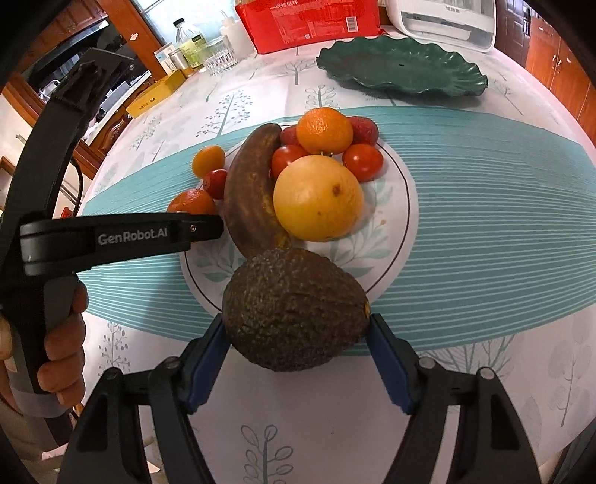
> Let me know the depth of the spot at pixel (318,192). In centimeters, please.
11.4 centimeters
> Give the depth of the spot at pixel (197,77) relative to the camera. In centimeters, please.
41.4 centimeters
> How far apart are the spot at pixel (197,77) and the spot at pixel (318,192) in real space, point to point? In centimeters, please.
59.6 centimeters
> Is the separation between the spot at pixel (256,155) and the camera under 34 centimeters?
yep
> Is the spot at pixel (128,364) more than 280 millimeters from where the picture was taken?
nope
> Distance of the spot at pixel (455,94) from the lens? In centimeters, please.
14.7 centimeters
